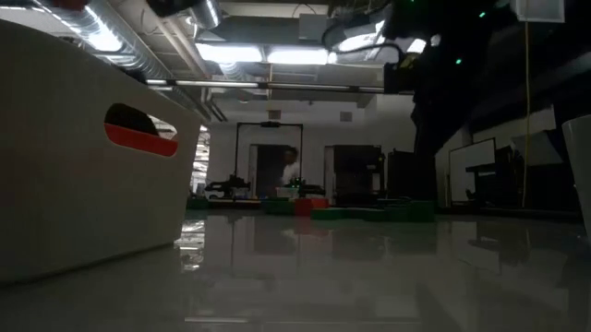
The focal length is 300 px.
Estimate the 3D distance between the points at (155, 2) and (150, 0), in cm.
0.6
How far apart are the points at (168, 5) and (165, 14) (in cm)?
1.0
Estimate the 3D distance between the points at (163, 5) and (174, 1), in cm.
1.2
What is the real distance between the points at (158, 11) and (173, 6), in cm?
1.6
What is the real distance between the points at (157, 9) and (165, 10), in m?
0.008
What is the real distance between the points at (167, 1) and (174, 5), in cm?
1.7
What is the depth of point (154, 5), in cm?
29.6
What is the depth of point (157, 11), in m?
0.30
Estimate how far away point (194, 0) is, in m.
0.30
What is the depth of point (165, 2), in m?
0.31
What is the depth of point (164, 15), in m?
0.30
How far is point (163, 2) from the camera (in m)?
0.31
